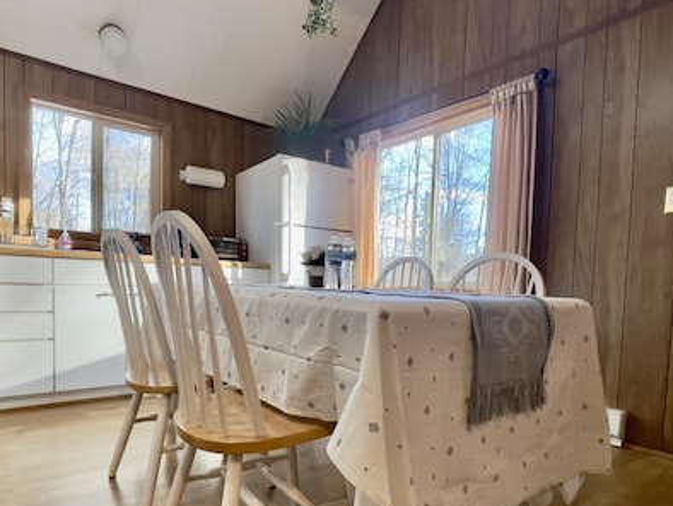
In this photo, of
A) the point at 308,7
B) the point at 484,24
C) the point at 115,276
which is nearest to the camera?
the point at 115,276

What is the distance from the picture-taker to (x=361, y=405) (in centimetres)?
75

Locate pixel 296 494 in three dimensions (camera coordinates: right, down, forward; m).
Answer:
(-0.11, 0.65, 1.09)

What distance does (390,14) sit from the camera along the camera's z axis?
11.6ft

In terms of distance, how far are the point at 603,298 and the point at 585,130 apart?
0.86 m

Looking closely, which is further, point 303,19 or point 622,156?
point 303,19

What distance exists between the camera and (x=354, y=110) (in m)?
3.74

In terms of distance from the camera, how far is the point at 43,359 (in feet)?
7.74

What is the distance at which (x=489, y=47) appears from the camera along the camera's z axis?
110 inches

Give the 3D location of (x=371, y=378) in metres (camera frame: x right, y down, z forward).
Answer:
(0.06, 0.23, 0.74)

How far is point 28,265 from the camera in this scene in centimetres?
237

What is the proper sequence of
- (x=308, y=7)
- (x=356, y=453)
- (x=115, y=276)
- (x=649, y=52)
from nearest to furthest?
(x=356, y=453)
(x=115, y=276)
(x=649, y=52)
(x=308, y=7)

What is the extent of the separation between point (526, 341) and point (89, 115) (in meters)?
3.24

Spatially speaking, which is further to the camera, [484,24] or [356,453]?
[484,24]

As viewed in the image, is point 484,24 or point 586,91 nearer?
point 586,91

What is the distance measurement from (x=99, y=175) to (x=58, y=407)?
162 cm

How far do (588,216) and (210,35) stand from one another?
2.73 metres

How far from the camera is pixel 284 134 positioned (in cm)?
369

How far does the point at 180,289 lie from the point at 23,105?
2674 millimetres

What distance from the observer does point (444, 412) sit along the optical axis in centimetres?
86

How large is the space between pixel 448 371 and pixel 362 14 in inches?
135

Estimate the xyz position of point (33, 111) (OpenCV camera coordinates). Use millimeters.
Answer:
(-1947, -871, 2981)

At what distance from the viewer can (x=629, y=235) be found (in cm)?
209
